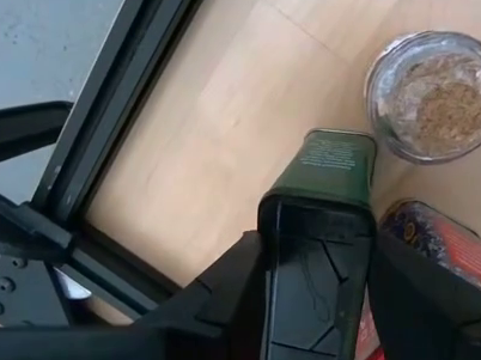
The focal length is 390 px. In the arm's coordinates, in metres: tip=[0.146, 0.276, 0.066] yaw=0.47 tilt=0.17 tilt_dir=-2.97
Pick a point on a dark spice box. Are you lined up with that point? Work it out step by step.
Dark spice box: pixel (312, 246)
Spot straight below the gripper: (317, 252)
Offset right in the image ≈ -0.001 m
Offset up in the image ≈ 0.005 m
Image right, in the arm's axes = (cos(yaw), sin(yaw)) = (cos(0.47), sin(0.47)) = (0.892, 0.453)
Image up, in the arm's axes = (-sin(yaw), cos(yaw)) = (-0.453, 0.892)
Move = offset right × image right + offset up × image up = -0.001 × (0.892, 0.453) + 0.005 × (-0.453, 0.892) = (-0.003, 0.004) m
Target = tip + move = (0.146, 0.276) + (-0.003, 0.004) = (0.143, 0.280) m
Distance to move = √((-0.003)² + 0.004²) = 0.005 m
Lined up (within 0.02 m)? 0.005 < 0.02, so yes
